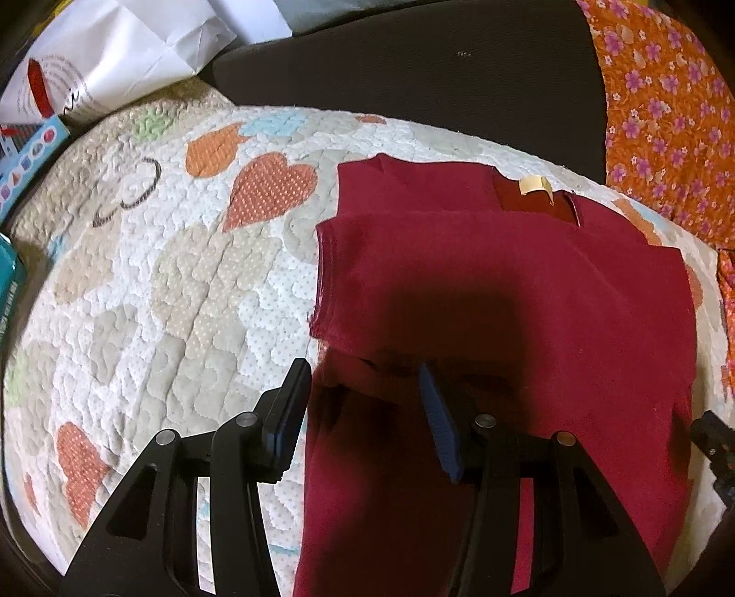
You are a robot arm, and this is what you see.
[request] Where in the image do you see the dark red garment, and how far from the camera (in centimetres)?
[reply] 506,299, 14.0 cm
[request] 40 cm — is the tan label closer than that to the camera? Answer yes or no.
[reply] Yes
